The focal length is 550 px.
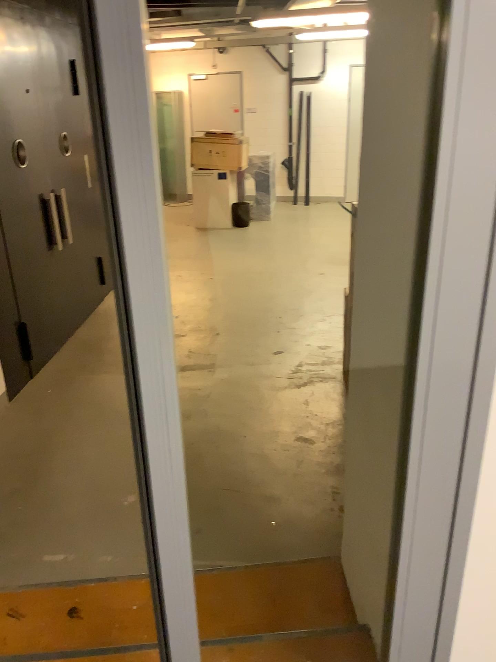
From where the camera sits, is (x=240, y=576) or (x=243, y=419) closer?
(x=240, y=576)

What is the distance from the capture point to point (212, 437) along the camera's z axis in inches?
130

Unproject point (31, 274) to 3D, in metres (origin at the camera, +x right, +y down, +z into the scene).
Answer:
(-1.56, -0.36, 3.96)

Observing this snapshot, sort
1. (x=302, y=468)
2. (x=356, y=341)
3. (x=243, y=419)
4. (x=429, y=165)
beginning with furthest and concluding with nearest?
(x=243, y=419)
(x=302, y=468)
(x=356, y=341)
(x=429, y=165)

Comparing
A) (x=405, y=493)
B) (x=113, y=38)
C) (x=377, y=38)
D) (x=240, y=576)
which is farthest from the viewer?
(x=240, y=576)

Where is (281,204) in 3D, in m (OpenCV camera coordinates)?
(0.19, -0.64, 2.96)

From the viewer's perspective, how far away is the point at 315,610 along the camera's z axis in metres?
1.94

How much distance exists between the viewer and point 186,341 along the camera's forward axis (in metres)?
1.97

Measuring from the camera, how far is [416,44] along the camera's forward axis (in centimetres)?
115

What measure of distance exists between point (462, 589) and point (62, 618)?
1.45m

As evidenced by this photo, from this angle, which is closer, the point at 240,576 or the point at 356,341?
the point at 356,341

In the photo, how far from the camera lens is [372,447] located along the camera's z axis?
5.01 ft

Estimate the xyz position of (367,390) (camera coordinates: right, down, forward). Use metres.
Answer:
(0.33, 0.19, 1.53)

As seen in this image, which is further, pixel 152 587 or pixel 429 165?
pixel 152 587

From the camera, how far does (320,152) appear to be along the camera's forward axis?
2867 millimetres

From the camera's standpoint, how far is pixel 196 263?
1853 mm

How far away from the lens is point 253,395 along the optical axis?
12.2 feet

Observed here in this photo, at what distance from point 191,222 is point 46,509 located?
5.67ft

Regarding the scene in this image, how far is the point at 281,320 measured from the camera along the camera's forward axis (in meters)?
3.26

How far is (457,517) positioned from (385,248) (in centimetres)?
70

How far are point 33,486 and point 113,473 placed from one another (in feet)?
1.34

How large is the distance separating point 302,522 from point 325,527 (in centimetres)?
11

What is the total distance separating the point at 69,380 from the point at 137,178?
347 centimetres
